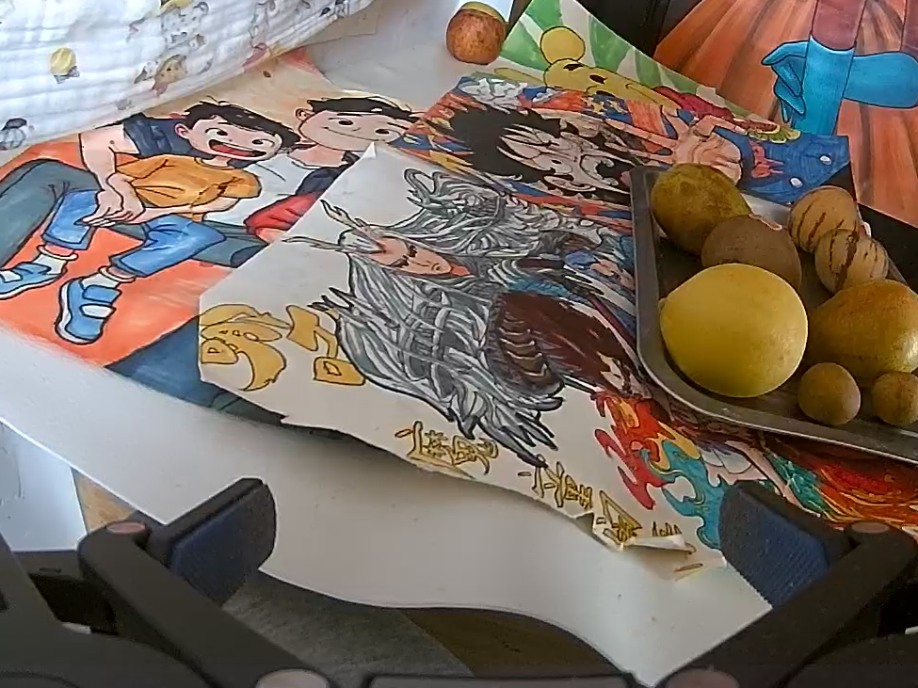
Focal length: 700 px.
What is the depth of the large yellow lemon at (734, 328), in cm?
28.9
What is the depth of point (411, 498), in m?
0.195
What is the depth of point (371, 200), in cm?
35.7
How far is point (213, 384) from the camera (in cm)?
21.7
